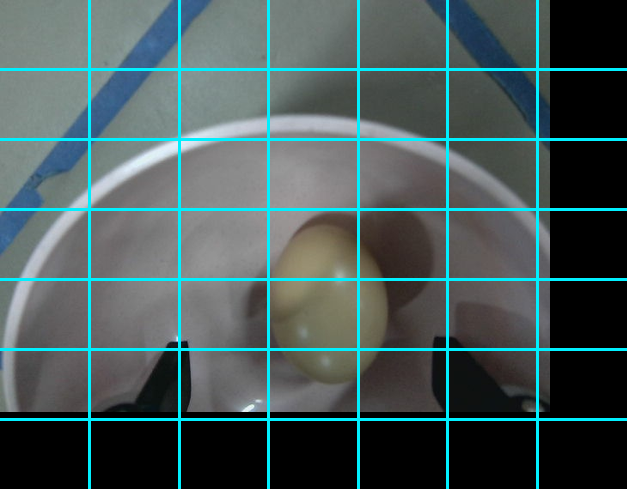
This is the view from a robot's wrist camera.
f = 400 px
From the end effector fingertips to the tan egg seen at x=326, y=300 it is 37 millimetres.
